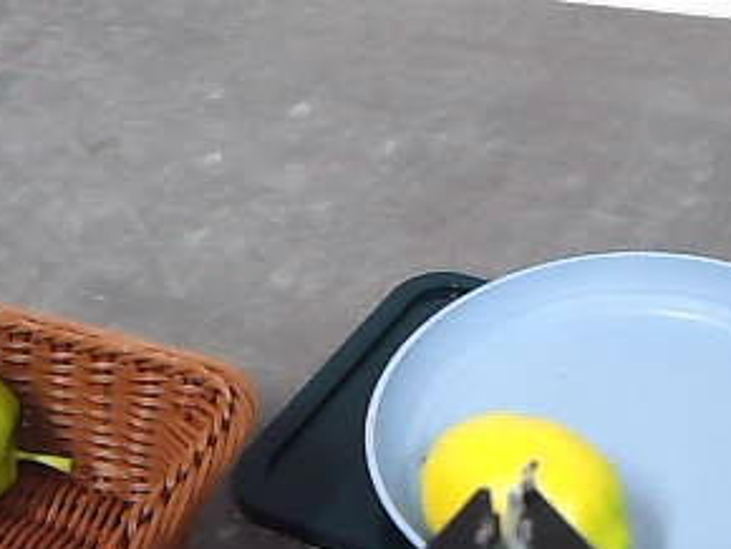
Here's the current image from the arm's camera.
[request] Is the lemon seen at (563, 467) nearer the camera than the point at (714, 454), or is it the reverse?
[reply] The lemon seen at (563, 467).
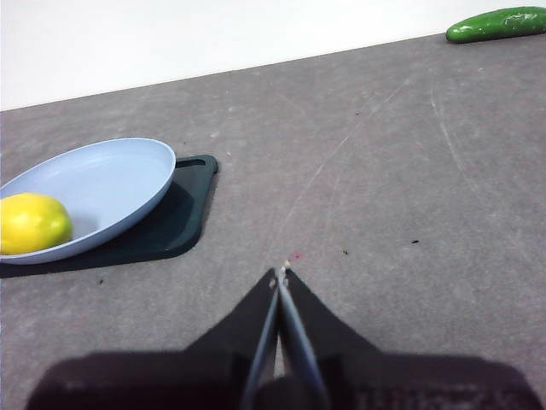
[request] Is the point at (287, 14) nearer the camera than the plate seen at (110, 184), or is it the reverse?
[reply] The plate seen at (110, 184).
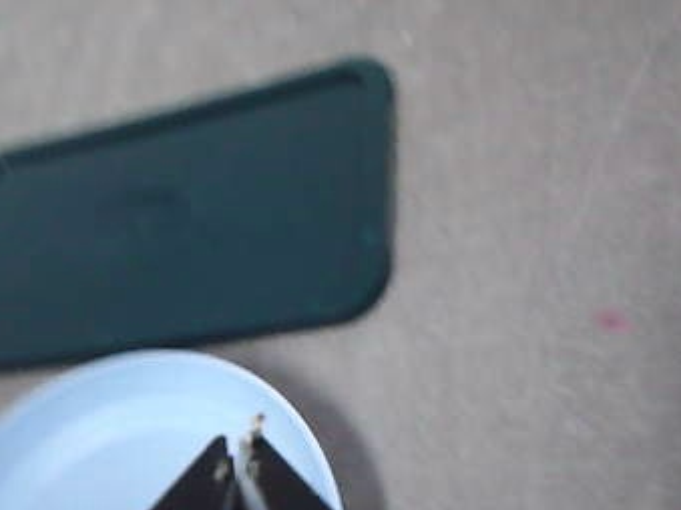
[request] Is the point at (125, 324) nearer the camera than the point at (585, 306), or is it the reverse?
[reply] The point at (585, 306).
